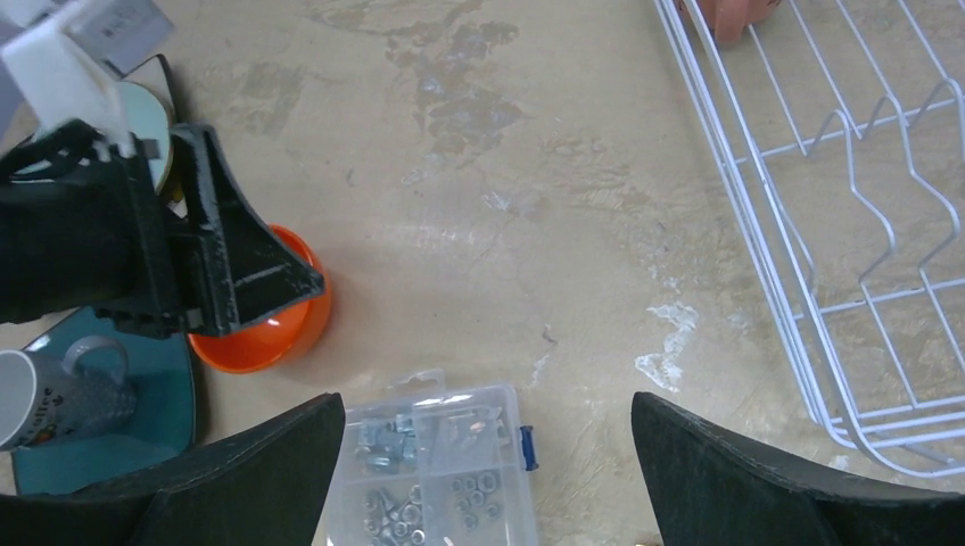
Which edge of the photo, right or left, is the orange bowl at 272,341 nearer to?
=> left
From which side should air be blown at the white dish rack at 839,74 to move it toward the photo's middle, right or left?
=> right
